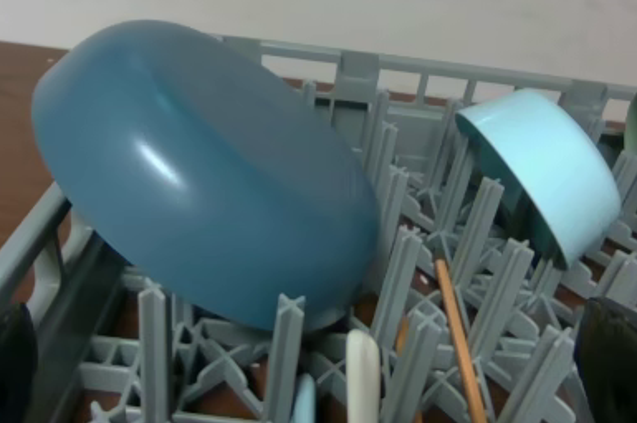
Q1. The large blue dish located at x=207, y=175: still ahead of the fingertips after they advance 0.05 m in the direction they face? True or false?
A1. true

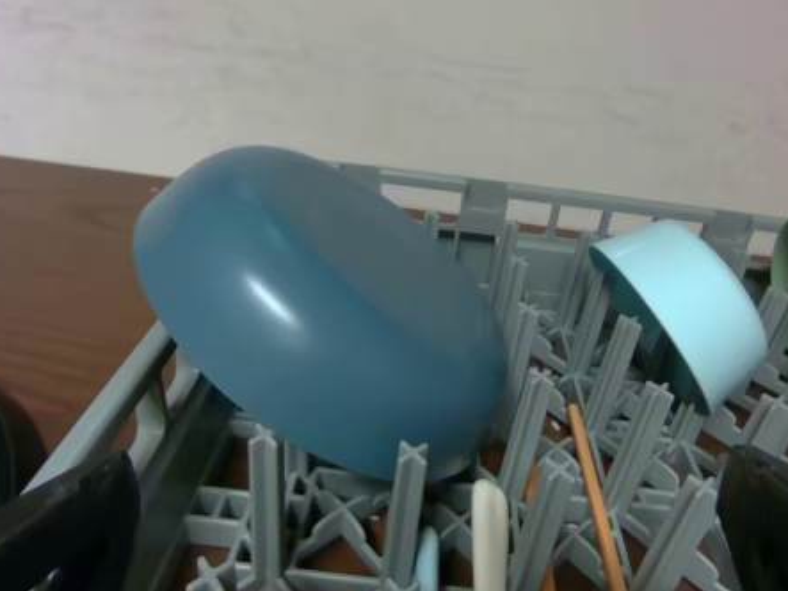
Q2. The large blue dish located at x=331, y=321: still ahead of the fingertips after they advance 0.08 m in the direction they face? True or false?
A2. true

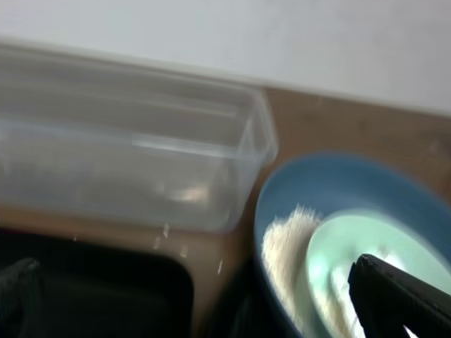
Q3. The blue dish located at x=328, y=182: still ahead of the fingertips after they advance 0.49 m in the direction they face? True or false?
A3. false

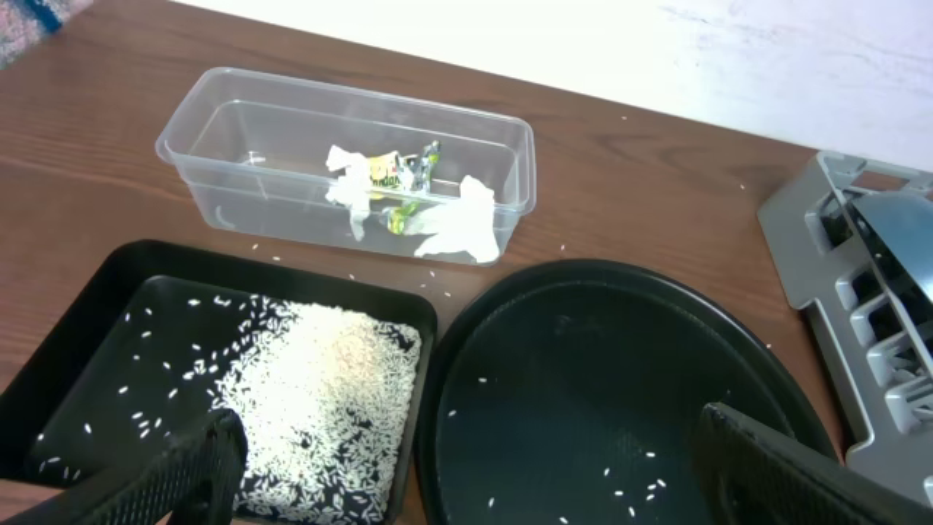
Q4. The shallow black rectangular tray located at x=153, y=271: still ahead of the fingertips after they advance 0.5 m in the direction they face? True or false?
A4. false

